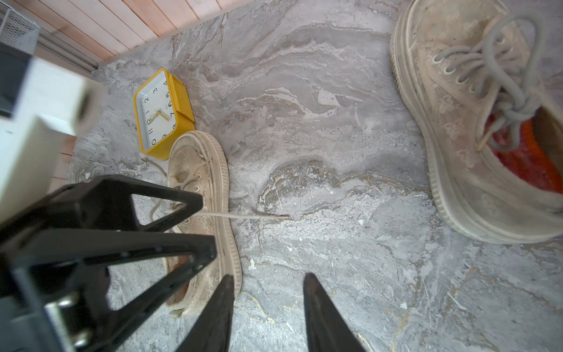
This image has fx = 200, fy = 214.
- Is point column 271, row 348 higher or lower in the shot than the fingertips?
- Lower.
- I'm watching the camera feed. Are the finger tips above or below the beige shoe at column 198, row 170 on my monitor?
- Below.
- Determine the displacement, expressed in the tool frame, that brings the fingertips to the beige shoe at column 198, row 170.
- 4.2 inches to the left, then 1.4 inches down, then 7.7 inches forward.
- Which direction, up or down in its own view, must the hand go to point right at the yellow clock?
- Up.
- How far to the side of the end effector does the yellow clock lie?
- 8.4 inches to the left.
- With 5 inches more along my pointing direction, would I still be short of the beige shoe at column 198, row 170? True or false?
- True.
